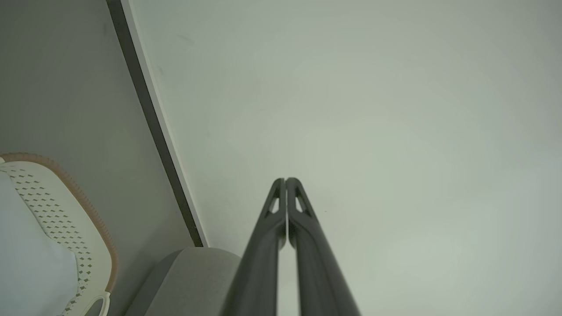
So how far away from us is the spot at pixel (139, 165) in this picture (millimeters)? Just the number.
671
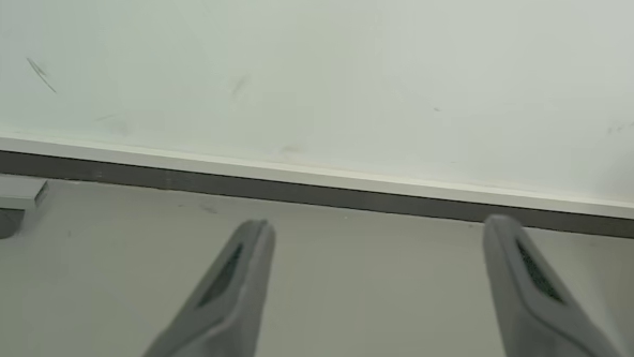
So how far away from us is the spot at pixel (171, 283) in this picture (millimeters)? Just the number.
700
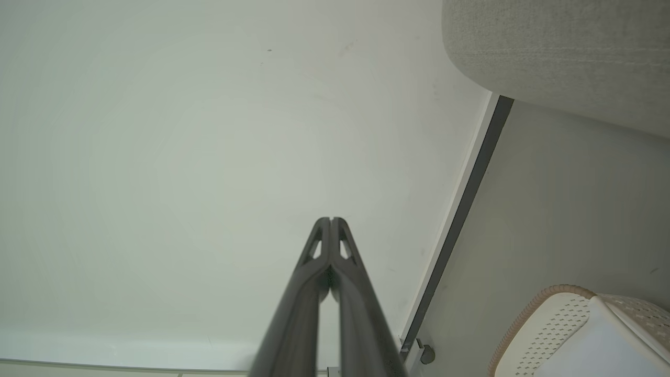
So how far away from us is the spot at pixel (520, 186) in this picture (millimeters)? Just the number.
597
